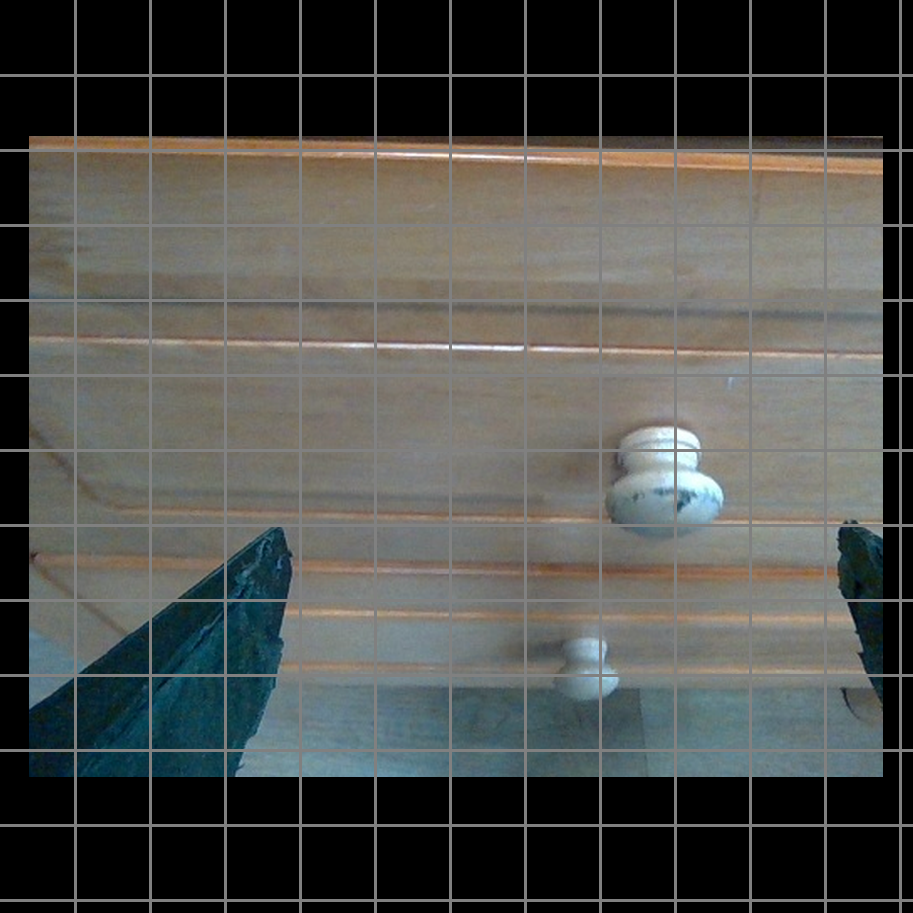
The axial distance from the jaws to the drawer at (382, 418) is 46 millimetres.
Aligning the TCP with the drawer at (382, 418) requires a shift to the left.
